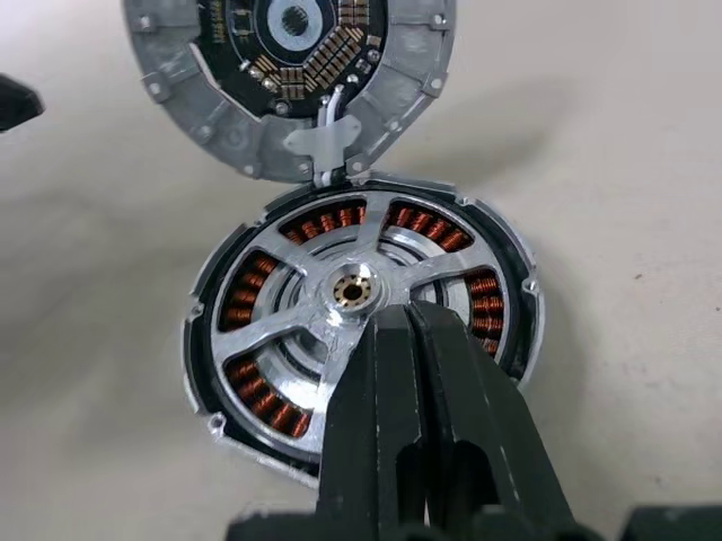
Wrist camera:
distance camera the spoked rotor at (339, 296)
Answer in centimetres. Round it. Just the number.
=> 11
distance camera the lid at (287, 79)
Answer in centimetres. Round it. Just the number.
=> 12
distance camera point (405, 310)
Answer in centimetres. Round it. Just the number.
=> 9
distance camera point (376, 120)
Answer in centimetres. Round it. Just the number.
=> 13
distance camera point (261, 372)
Answer in centimetres. Round it. Just the number.
=> 11
distance camera point (393, 405)
Answer in centimetres. Round it. Just the number.
=> 6
